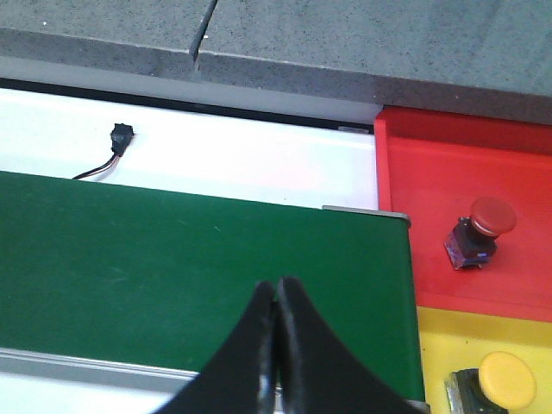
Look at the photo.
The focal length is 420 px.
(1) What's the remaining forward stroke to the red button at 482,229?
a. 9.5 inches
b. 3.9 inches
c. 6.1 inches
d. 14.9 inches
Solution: a. 9.5 inches
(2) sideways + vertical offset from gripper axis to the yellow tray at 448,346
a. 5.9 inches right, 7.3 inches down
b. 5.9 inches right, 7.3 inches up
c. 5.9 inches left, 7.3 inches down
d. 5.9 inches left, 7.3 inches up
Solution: a. 5.9 inches right, 7.3 inches down
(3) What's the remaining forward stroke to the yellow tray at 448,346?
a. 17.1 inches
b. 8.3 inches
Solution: b. 8.3 inches
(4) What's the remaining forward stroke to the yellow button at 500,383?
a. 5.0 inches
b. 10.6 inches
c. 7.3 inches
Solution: a. 5.0 inches
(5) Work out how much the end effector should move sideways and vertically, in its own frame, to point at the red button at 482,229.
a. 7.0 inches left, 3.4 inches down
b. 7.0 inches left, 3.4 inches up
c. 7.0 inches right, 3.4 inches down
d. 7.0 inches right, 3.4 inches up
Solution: c. 7.0 inches right, 3.4 inches down
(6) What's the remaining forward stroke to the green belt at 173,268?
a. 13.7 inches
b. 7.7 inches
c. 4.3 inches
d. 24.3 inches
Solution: b. 7.7 inches
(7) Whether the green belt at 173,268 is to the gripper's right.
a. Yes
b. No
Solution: b. No
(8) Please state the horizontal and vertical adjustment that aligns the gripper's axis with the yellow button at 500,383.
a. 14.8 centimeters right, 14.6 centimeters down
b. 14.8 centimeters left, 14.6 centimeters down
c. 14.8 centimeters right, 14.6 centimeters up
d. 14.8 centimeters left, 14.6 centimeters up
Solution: a. 14.8 centimeters right, 14.6 centimeters down
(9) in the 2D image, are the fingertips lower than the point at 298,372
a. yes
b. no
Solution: b. no
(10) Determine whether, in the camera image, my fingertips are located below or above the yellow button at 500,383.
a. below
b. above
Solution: b. above
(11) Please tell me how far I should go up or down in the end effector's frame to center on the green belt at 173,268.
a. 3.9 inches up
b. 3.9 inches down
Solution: b. 3.9 inches down
